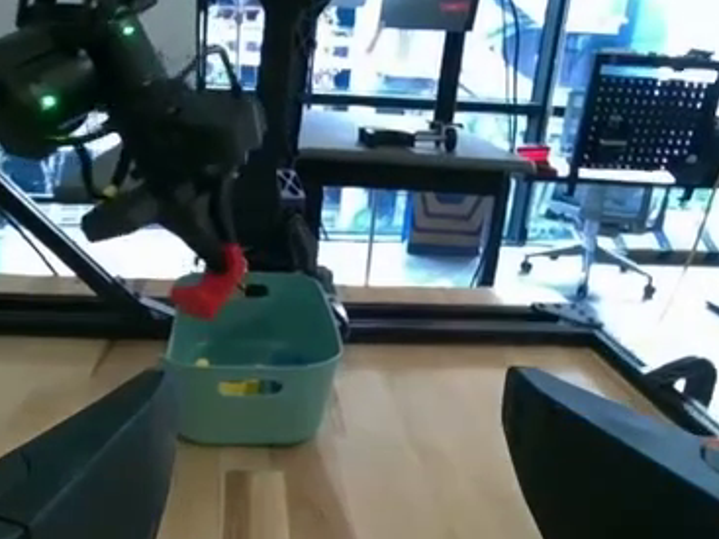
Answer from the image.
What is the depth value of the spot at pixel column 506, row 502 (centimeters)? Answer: 48.0 centimeters
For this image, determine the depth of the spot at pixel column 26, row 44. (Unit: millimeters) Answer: 378 millimeters
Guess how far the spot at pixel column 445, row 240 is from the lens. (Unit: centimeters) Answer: 371.3 centimeters
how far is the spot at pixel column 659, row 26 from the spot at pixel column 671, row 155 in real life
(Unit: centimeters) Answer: 183.5 centimeters
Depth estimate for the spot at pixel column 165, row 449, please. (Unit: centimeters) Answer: 9.5 centimeters
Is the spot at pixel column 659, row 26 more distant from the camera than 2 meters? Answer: Yes
